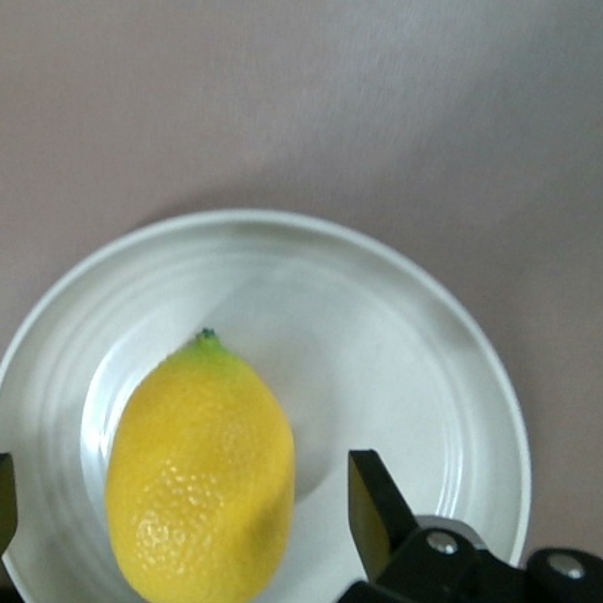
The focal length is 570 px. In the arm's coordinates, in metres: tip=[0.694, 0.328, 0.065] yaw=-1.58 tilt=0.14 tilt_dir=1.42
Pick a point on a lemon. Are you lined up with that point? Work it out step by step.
Lemon: pixel (202, 460)
Spot straight below the gripper: (190, 442)
Offset right in the image: about 0.004 m
Offset up in the image: about -0.005 m
Image right, in the arm's axes = (cos(yaw), sin(yaw)) = (cos(-1.58), sin(-1.58)) = (-0.009, -1.000)
Image up, in the arm's axes = (-sin(yaw), cos(yaw)) = (1.000, -0.009)
Move = offset right * image right + offset up * image up = 0.004 * (-0.009, -1.000) + (-0.005) * (1.000, -0.009) = (-0.005, -0.004) m
Target = tip + move = (0.694, 0.328) + (-0.005, -0.004) = (0.689, 0.324) m
Length of the move = sqrt((-0.005)^2 + (-0.004)^2) = 0.006 m
Lined up (within 0.02 m)? 0.006 < 0.02, so yes
